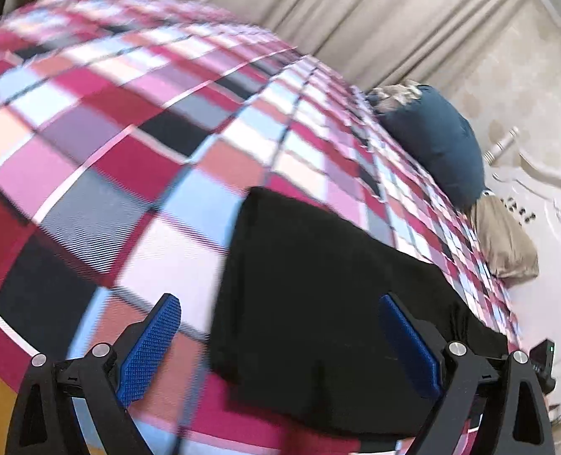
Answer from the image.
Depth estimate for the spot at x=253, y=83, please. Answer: Approx. 40.0 centimetres
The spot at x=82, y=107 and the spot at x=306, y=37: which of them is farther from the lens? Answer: The spot at x=306, y=37
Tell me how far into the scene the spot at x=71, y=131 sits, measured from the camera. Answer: Approx. 14.7 centimetres
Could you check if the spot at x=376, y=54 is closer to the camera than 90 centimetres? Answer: No
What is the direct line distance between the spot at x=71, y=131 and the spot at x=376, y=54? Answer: Approx. 160.3 centimetres
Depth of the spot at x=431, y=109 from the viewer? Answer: Approx. 70.1 centimetres
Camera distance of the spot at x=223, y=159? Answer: Approx. 23.2 centimetres
